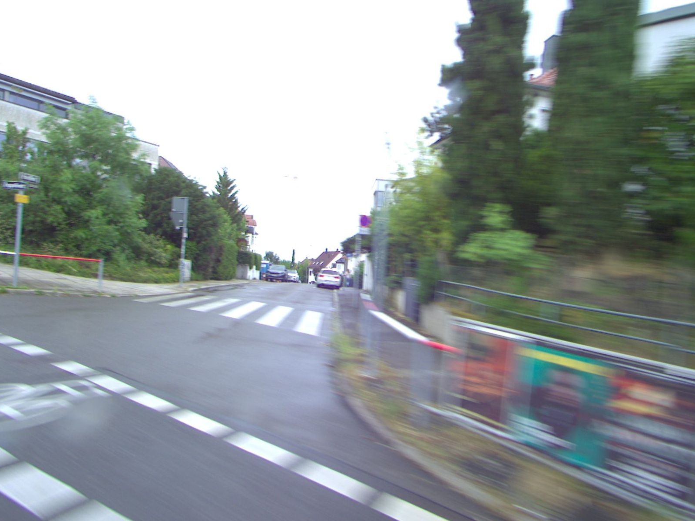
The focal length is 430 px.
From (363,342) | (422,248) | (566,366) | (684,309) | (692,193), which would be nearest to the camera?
(566,366)

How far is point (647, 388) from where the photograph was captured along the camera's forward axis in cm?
287

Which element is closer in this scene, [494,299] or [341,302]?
[494,299]

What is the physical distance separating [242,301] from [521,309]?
1090 cm

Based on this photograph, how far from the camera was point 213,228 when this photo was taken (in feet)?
78.7

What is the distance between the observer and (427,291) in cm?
923

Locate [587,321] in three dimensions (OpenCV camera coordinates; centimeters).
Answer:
(286, 71, 522)

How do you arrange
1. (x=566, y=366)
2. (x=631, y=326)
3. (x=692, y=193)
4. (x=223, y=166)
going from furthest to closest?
1. (x=223, y=166)
2. (x=692, y=193)
3. (x=631, y=326)
4. (x=566, y=366)

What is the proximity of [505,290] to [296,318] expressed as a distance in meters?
6.80

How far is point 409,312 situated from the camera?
11.8 meters

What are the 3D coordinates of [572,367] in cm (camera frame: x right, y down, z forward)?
(167, 77, 322)

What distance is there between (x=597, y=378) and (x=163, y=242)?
76.5ft

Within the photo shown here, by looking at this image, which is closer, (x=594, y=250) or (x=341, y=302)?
(x=594, y=250)

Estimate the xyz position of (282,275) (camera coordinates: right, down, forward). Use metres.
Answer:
(-6.28, 1.35, 40.69)

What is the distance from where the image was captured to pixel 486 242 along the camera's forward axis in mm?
6339

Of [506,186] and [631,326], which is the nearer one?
[631,326]

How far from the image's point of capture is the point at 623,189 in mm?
5930

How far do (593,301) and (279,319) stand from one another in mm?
7798

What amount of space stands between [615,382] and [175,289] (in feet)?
54.9

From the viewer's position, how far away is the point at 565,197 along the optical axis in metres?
6.21

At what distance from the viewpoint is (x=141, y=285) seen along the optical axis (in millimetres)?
16941

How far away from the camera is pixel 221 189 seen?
148ft

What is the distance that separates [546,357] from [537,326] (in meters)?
2.08
